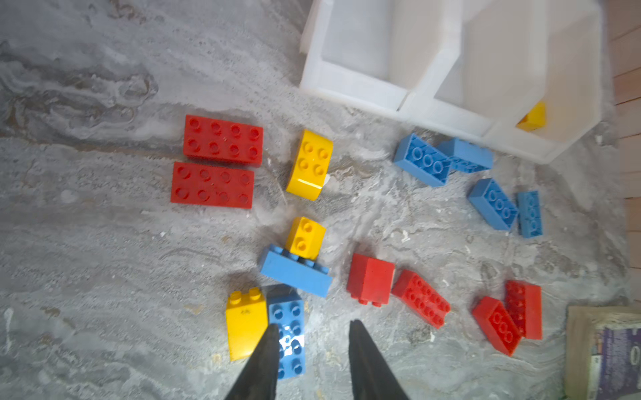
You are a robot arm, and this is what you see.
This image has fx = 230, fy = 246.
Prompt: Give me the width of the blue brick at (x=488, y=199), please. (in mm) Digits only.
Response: 40

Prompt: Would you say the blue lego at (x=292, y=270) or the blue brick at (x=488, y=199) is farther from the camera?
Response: blue brick

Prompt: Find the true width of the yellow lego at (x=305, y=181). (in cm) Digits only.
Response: 3.2

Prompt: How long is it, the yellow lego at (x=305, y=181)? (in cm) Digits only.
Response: 6.0

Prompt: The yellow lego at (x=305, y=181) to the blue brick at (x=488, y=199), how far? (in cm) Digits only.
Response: 24.3

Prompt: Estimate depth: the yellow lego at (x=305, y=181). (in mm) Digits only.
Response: 217

